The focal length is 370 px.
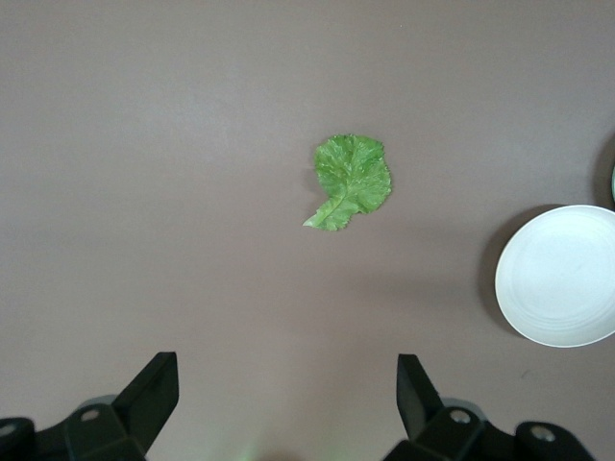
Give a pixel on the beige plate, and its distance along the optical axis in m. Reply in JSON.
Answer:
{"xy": [562, 276], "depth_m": 0.582}

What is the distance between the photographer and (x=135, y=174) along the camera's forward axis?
2.004 feet

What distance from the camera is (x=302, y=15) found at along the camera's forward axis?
549 mm

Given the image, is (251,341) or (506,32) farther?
(251,341)

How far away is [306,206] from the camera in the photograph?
602mm

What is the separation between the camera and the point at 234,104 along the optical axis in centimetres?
57.9

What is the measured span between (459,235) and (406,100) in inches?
8.93

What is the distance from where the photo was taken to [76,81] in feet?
1.94

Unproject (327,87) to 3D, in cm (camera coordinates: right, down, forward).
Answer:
(2.5, -22.4, 56.6)

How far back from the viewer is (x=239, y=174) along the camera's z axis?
1.965ft

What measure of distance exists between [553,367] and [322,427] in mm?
411

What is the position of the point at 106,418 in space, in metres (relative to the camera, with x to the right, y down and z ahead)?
(-0.060, 0.054, 0.107)

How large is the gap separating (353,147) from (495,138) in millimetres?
216

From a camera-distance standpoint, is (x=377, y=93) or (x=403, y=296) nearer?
(x=377, y=93)

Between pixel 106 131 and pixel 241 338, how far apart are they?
0.41m

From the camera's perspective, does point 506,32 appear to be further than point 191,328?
No

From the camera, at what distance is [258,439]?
2.245ft

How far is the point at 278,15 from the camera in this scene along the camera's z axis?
0.55 metres
